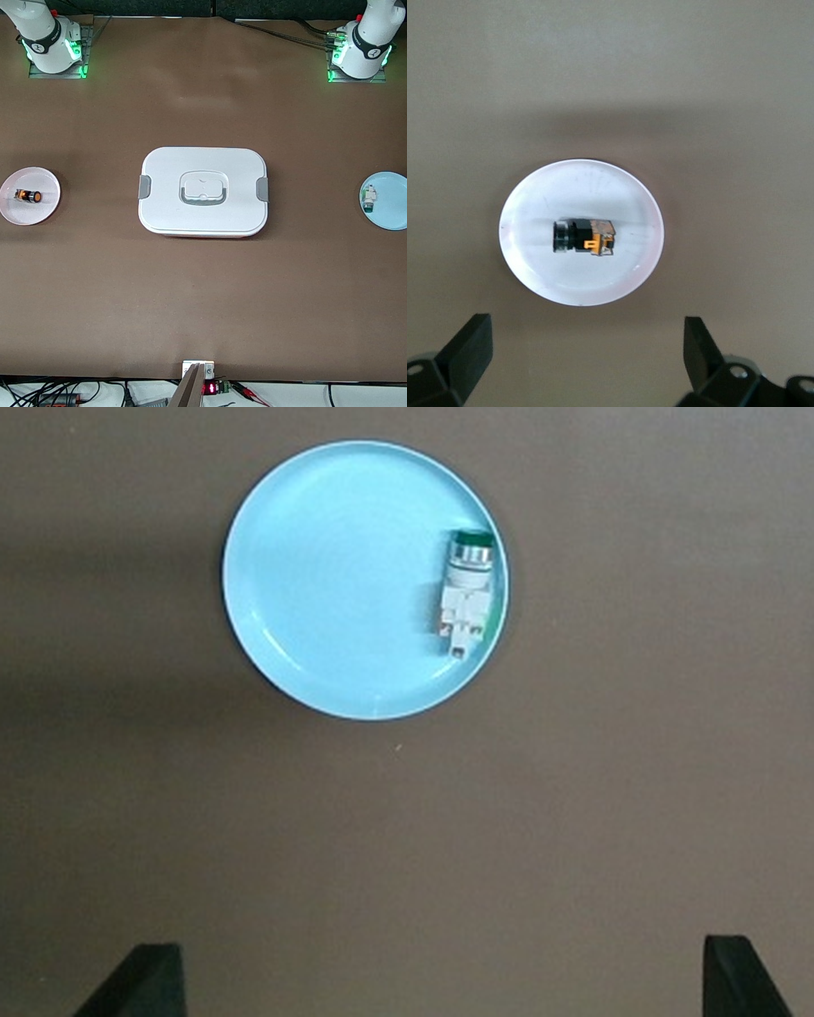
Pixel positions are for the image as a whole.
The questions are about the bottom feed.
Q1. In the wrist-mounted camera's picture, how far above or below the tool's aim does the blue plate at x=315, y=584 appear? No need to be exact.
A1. up 0.05m

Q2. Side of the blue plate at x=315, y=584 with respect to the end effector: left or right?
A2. left

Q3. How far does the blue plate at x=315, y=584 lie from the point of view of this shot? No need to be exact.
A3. 0.58m

